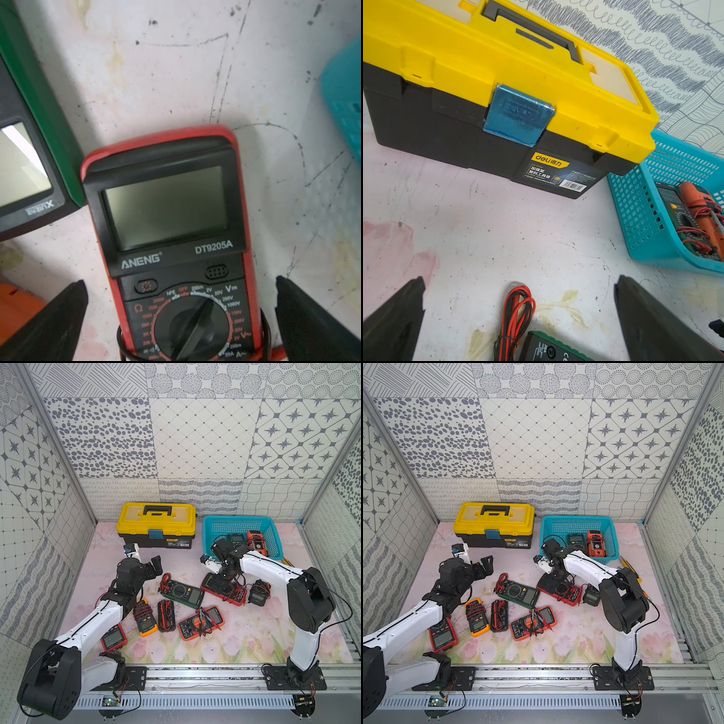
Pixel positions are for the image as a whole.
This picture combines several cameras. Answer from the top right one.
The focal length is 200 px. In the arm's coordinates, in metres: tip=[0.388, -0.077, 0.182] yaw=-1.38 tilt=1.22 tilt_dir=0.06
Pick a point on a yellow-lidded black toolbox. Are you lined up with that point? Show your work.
Yellow-lidded black toolbox: at (486, 77)
Where the gripper would land if lowered vertically: (467, 332)
Gap right in the image ≈ -0.038 m, after correcting for the viewing angle (in raw pixels, the point is right of the landing spot)
Gap up in the image ≈ 0.167 m
Image right, in the arm's axes = (cos(yaw), sin(yaw)) = (cos(-1.38), sin(-1.38)) = (0.190, -0.982)
Image up, in the arm's axes = (-sin(yaw), cos(yaw)) = (0.982, 0.190)
Move = gap right × image right + gap up × image up = -0.038 × (0.190, -0.982) + 0.167 × (0.982, 0.190) = (0.157, 0.069) m
Target = tip + move = (0.388, -0.077) + (0.157, 0.069) = (0.545, -0.008) m
Distance to move = √(0.157² + 0.069²) = 0.171 m
Lined up (within 0.02 m)? 0.171 ≥ 0.02, so no
